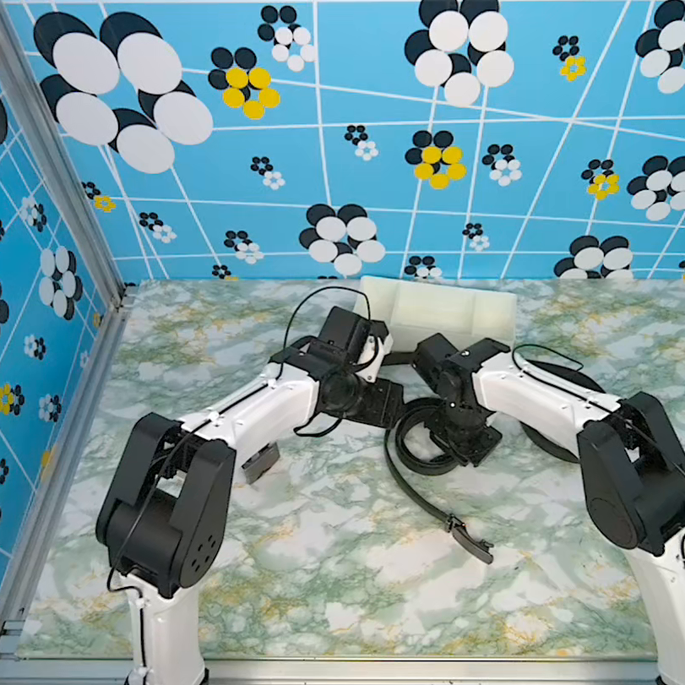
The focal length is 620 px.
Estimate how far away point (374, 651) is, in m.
0.82
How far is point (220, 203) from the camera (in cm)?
109.8
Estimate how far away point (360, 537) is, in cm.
91.4
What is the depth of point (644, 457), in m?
0.63
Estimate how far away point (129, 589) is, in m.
0.56
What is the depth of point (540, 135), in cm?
101.3
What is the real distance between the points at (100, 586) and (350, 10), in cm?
87.8
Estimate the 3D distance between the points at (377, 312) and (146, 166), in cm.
47.2
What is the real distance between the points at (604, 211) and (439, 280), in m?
0.33
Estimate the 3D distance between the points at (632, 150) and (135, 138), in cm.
81.6
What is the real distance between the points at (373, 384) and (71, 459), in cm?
53.5
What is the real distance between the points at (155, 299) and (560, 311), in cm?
79.0
